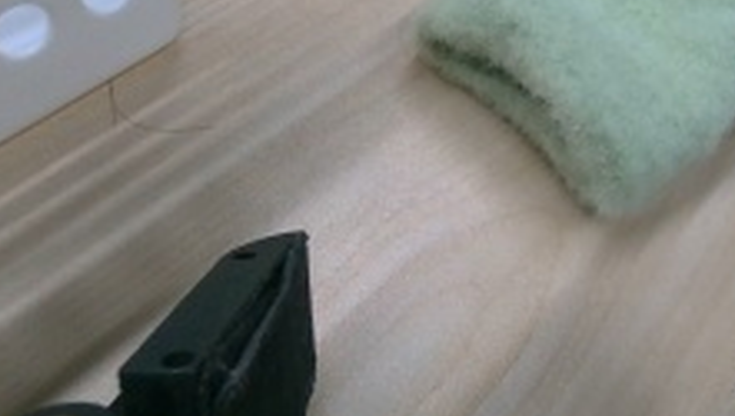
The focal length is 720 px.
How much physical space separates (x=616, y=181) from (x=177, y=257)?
0.08 m

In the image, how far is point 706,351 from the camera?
0.12m

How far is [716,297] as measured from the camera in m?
0.12

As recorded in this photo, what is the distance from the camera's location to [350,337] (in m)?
0.12

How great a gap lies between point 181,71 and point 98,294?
1.85 inches

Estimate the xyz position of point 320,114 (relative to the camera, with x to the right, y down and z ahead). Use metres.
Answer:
(-0.008, -0.018, 0.142)

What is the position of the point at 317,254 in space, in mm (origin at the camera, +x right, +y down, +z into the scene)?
(-8, 8, 126)

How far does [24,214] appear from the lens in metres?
0.13

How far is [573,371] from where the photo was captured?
0.12 metres

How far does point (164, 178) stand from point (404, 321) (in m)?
0.05

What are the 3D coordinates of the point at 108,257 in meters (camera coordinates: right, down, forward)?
(-0.041, 0.008, 0.124)

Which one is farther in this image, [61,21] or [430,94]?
[430,94]

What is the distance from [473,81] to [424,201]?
28 mm

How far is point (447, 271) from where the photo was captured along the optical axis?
0.412 ft

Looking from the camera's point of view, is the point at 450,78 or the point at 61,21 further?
the point at 450,78

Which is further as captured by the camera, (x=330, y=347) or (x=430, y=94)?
(x=430, y=94)

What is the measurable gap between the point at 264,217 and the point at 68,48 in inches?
1.64

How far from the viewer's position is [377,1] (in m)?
0.16

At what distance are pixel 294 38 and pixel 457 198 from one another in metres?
0.05

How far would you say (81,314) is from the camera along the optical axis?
119 millimetres

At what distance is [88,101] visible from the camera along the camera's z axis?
0.14 metres
